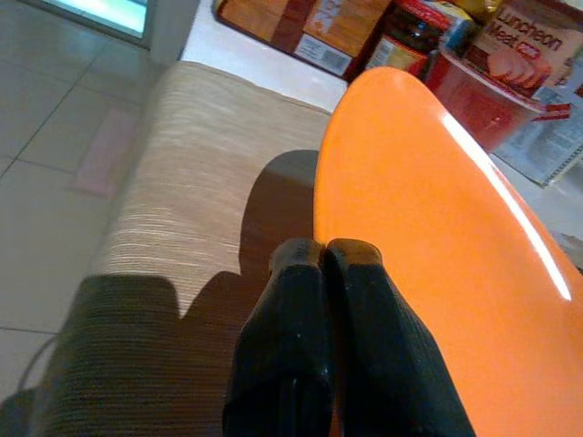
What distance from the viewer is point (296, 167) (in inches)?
9.80

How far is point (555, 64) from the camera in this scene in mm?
343

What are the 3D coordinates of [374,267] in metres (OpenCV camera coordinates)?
(0.017, 0.010, 0.078)

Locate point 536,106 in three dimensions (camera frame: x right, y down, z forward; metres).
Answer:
(0.247, -0.116, 0.367)

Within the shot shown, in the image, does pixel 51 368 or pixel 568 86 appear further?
pixel 568 86

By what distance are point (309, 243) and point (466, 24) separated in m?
0.443

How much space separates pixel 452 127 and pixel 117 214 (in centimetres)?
21.5

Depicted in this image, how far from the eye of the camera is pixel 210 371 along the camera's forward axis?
0.428 feet

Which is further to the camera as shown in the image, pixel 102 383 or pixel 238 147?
pixel 238 147

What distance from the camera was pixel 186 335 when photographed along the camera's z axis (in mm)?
136

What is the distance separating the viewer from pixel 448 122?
0.816 feet

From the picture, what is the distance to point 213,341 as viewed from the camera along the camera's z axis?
5.45 inches

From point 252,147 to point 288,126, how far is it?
0.058 meters

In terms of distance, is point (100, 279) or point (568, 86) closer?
point (100, 279)

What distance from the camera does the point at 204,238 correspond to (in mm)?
171

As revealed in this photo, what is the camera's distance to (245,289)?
161 millimetres

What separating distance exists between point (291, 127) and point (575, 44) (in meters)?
0.279

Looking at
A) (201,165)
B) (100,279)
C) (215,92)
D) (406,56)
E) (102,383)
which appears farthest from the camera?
(406,56)

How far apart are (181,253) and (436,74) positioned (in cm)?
35.1

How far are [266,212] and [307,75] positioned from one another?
26.3 centimetres

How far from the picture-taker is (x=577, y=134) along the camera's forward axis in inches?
17.07

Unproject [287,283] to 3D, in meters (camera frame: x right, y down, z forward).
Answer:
(-0.001, 0.013, 0.072)

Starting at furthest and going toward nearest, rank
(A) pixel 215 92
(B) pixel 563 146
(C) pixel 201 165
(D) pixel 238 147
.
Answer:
(B) pixel 563 146, (A) pixel 215 92, (D) pixel 238 147, (C) pixel 201 165
